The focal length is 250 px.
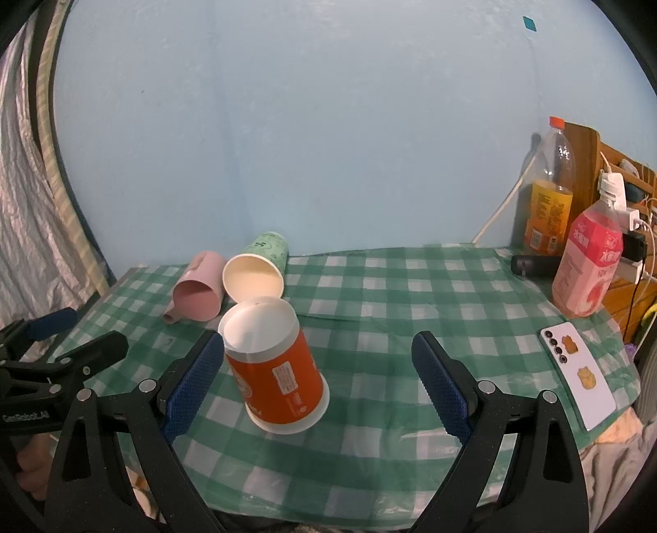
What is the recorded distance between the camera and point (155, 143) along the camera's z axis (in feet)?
1.228

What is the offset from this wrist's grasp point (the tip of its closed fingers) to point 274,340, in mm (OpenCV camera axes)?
(-30, 11, 30)

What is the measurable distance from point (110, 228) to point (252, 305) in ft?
1.922

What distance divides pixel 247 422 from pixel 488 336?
285 mm

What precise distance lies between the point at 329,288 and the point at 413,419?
0.229 metres

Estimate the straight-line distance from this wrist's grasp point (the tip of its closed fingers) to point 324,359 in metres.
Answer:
0.152

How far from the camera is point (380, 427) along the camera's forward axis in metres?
0.189

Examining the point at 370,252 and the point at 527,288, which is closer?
the point at 527,288

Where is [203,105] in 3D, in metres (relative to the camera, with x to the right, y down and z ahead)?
(-0.197, -0.277, 0.337)

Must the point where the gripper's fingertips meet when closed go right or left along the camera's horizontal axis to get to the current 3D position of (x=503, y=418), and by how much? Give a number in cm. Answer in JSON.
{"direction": "right", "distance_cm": 5.4}

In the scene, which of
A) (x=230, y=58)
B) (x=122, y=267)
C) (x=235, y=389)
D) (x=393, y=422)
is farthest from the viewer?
(x=122, y=267)

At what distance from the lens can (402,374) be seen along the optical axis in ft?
0.766

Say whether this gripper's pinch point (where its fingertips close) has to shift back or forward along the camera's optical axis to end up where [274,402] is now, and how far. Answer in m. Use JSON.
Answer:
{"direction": "forward", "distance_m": 0.040}

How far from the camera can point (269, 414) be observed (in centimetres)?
17.7

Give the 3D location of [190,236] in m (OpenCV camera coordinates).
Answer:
(-0.265, -0.062, 0.476)

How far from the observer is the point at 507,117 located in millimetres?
283

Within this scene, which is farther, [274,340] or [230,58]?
[230,58]

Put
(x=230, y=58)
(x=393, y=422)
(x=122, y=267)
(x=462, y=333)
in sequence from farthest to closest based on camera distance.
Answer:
(x=122, y=267) > (x=230, y=58) > (x=462, y=333) > (x=393, y=422)

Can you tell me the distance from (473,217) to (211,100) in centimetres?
50.1

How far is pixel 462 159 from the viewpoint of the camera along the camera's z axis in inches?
13.52

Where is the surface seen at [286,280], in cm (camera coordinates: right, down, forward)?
(-5.2, 2.2, 40.8)

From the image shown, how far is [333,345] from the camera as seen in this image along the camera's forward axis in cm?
28.3

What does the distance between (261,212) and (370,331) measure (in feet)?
0.910

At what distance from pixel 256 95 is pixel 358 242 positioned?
12.17 inches

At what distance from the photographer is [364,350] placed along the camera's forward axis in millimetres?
270

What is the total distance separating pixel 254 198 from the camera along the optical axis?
0.422m
